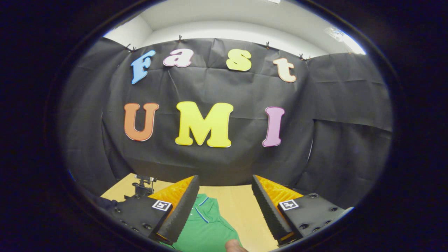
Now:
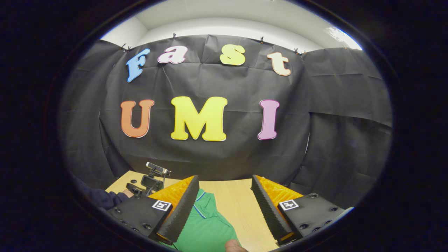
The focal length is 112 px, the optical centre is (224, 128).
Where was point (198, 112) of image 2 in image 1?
[203, 117]
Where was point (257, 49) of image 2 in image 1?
[263, 54]
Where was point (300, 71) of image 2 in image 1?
[305, 78]
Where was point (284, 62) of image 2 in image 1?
[289, 68]
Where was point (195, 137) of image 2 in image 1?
[200, 143]
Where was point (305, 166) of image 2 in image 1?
[307, 172]
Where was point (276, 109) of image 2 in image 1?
[281, 116]
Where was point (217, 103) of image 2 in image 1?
[223, 109]
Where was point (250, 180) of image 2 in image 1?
[251, 182]
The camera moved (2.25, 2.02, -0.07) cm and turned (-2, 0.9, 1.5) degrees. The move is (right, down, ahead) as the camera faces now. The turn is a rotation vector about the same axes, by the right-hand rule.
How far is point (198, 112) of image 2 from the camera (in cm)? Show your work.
In image 1: (203, 117)
Lens distortion: small
With the camera's turn undone = (203, 117) rotated by (2, -0.9, -1.5) degrees = (201, 114)
Parallax in x = 201 - 198 = 3 px, too small to triangulate
Depth ≈ 70.2 cm
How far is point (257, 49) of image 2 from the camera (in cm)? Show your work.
In image 1: (263, 54)
Lens distortion: too large to triangulate
Depth ≈ 80.1 cm
